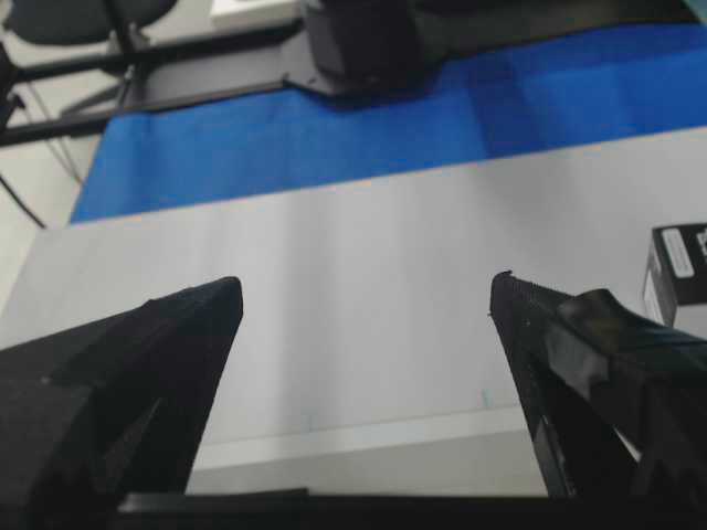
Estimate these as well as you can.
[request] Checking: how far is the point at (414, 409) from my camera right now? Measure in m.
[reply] 0.386 m
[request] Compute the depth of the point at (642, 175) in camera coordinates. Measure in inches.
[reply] 19.7 in
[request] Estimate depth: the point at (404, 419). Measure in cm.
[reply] 38.3 cm
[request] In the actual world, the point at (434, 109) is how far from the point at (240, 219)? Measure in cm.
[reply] 26.5 cm
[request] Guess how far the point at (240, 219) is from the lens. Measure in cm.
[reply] 53.5 cm
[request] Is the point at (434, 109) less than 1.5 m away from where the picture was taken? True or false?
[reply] true
